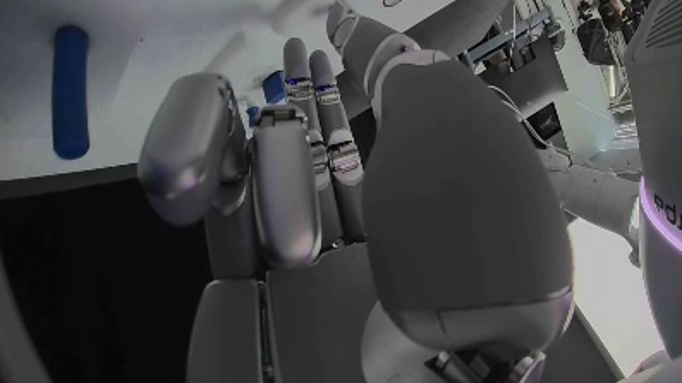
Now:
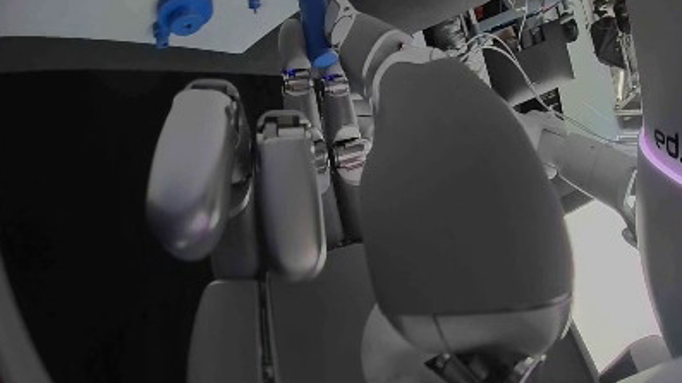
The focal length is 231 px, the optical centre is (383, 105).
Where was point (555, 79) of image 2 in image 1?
[549, 93]
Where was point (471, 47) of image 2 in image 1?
hidden
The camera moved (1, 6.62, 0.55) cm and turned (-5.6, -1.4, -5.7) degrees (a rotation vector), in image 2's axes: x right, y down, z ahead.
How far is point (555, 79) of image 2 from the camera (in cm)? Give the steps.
Same point in image 1: (549, 93)
Lens distortion: too large to triangulate
Depth by eye ~ 123.9 cm
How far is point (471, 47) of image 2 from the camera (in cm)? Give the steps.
Same point in image 1: hidden, so can't triangulate
Depth by eye ~ 129.6 cm
